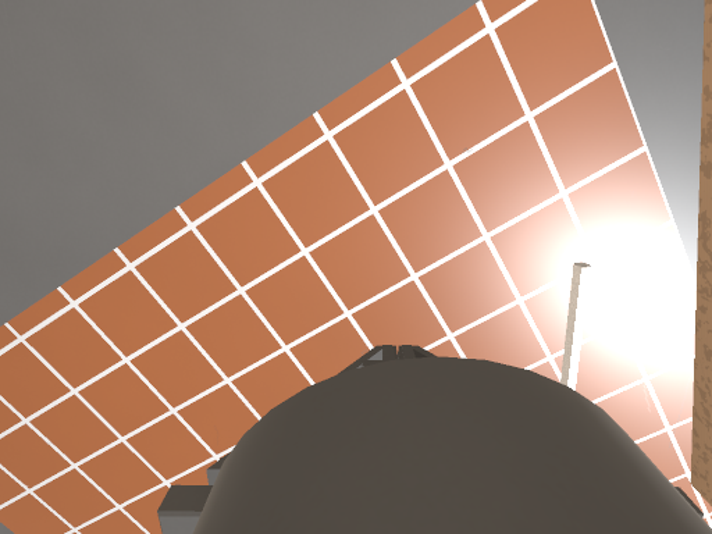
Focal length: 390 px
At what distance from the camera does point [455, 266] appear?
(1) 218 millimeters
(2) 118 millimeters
2

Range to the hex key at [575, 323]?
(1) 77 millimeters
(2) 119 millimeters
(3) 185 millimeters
2

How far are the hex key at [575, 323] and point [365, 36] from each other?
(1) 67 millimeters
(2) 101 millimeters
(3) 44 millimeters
2

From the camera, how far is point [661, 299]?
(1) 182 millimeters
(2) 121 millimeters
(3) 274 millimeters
2

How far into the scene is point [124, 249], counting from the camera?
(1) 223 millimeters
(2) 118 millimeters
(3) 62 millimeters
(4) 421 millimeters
2

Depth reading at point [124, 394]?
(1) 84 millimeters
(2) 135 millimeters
2

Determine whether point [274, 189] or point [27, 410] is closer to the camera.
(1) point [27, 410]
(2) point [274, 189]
2

